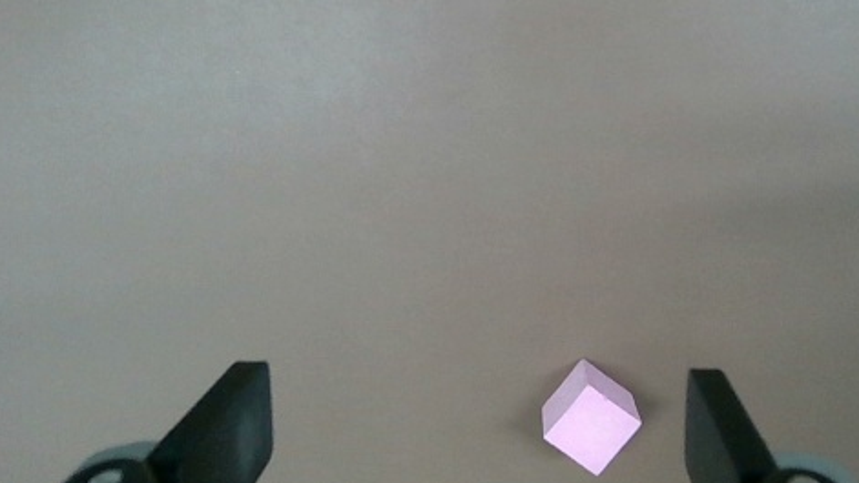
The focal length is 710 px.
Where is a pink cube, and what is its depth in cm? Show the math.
Pixel: (588, 414)
Opposite edges: (563, 451), (617, 382)
Size in the image = √((617 - 563)² + (451 - 382)²) = 88 px
Actual size ≈ 7.7 cm
Depth = focal length × actual size / size in the image = 710 × 7.7 / 88 = 62.1 cm
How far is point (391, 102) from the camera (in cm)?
65.1
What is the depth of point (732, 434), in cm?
12.1
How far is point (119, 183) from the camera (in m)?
0.660
